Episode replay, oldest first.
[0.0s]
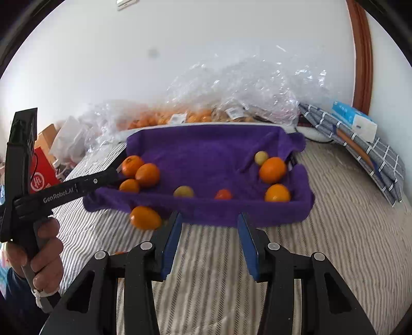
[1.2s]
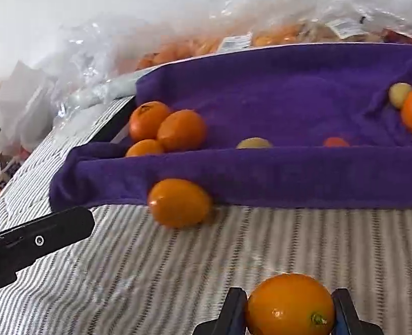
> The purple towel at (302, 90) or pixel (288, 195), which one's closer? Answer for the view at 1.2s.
pixel (288, 195)
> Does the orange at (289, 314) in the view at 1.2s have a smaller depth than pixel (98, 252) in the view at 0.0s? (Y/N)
N
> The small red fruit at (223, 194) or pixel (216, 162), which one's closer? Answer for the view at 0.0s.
the small red fruit at (223, 194)
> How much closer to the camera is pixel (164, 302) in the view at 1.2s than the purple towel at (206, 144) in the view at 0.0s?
0.164 m
